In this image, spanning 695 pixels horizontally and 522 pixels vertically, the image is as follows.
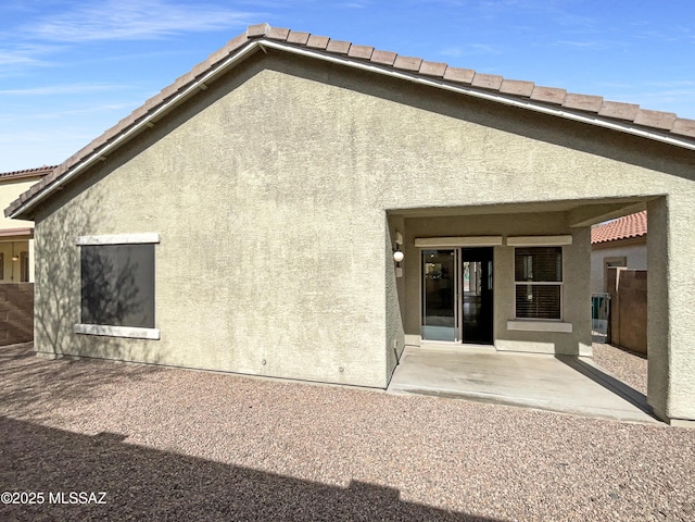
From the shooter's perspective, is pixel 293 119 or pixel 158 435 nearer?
pixel 158 435

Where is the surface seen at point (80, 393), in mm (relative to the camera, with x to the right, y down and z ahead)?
(-5205, 2576, 6809)

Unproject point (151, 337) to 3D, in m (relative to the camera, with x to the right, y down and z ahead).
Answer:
(-4.71, 1.84, 8.38)

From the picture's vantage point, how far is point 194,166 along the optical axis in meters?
8.03

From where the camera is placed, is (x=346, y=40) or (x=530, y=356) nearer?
(x=346, y=40)

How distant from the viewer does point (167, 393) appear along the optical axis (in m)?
6.68

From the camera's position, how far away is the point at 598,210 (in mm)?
7102

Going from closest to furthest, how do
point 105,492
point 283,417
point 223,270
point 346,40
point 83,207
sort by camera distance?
point 105,492 < point 283,417 < point 346,40 < point 223,270 < point 83,207

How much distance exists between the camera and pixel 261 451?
454 centimetres

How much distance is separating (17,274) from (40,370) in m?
14.7

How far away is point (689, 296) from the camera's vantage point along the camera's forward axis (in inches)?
201

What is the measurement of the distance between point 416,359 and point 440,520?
5472 mm

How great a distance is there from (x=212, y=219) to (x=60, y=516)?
562 cm

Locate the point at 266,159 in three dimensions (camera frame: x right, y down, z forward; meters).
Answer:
(-1.72, -2.16, 7.43)

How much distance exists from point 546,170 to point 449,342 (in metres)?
5.74

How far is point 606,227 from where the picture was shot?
72.8 feet

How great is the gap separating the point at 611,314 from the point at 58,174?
16.7 metres

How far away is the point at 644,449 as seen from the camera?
4543 millimetres

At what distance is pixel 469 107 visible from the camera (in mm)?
6176

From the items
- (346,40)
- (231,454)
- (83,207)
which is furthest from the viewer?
(83,207)

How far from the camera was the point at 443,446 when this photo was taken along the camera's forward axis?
183 inches

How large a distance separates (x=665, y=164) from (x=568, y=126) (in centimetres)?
145
